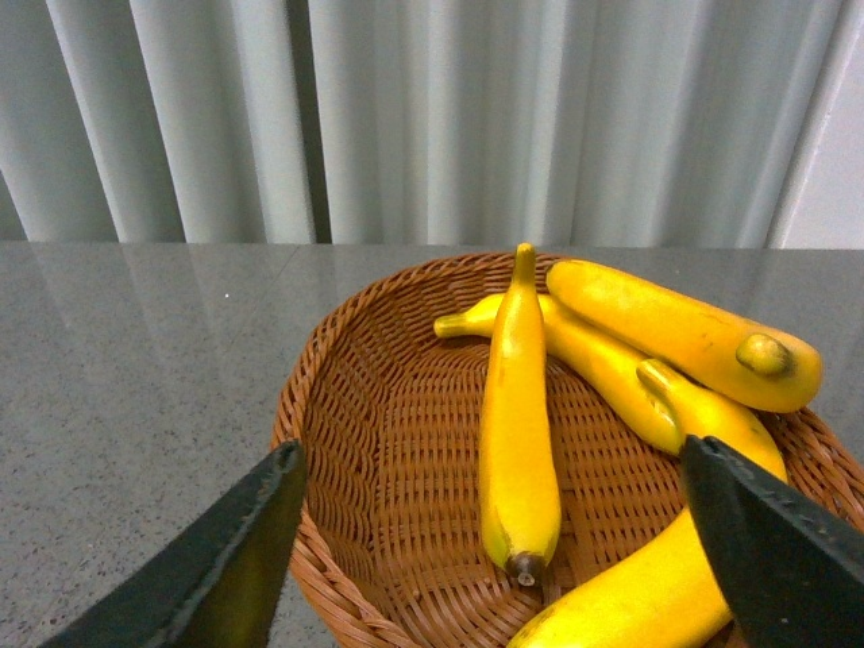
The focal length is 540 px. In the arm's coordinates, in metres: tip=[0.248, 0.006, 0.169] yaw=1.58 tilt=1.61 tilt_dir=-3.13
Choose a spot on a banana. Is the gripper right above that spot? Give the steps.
Banana: at (748, 361)
Spot straight below the gripper: below the image
Error right in the image ≈ 0.111 m
Error up in the image ≈ 0.096 m
Image right, in the arm's axes = (cos(yaw), sin(yaw)) = (cos(1.58), sin(1.58)) = (-0.009, 1.000)
Image up, in the arm's axes = (-sin(yaw), cos(yaw)) = (-1.000, -0.009)
Move = error right × image right + error up × image up = 0.111 × (-0.009, 1.000) + 0.096 × (-1.000, -0.009) = (-0.097, 0.110) m
Goal = tip + move = (0.248, 0.006) + (-0.097, 0.110) = (0.151, 0.116) m
Distance to move = √((-0.097)² + 0.110²) = 0.147 m
Lined up (within 0.02 m)? 0.147 ≥ 0.02, so no
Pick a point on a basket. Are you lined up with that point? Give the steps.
Basket: at (382, 397)
Spot straight below the gripper: below the image
Error right in the image ≈ -0.045 m
Error up in the image ≈ 0.213 m
Image right, in the arm's axes = (cos(yaw), sin(yaw)) = (cos(1.58), sin(1.58)) = (-0.009, 1.000)
Image up, in the arm's axes = (-sin(yaw), cos(yaw)) = (-1.000, -0.009)
Move = error right × image right + error up × image up = -0.045 × (-0.009, 1.000) + 0.213 × (-1.000, -0.009) = (-0.213, -0.047) m
Goal = tip + move = (0.248, 0.006) + (-0.213, -0.047) = (0.035, -0.041) m
Distance to move = √((-0.213)² + (-0.047)²) = 0.218 m
Lined up (within 0.02 m)? 0.218 ≥ 0.02, so no
